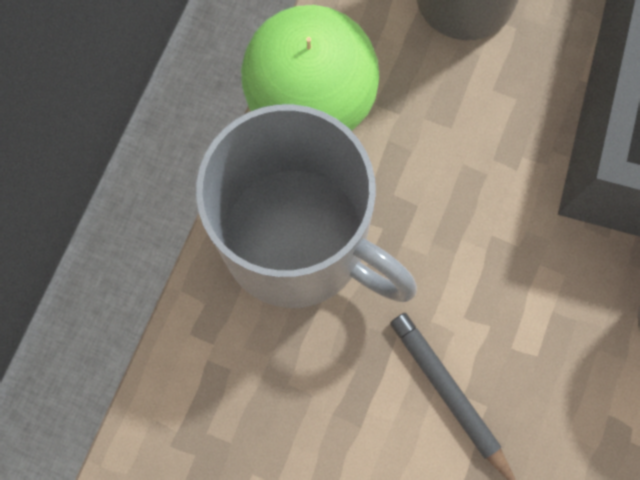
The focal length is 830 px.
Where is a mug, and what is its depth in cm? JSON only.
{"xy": [295, 208], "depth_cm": 50.3}
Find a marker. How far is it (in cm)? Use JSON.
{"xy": [451, 393], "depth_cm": 47.0}
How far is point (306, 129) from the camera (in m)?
0.436
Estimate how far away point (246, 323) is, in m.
0.492
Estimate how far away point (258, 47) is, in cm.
46.2
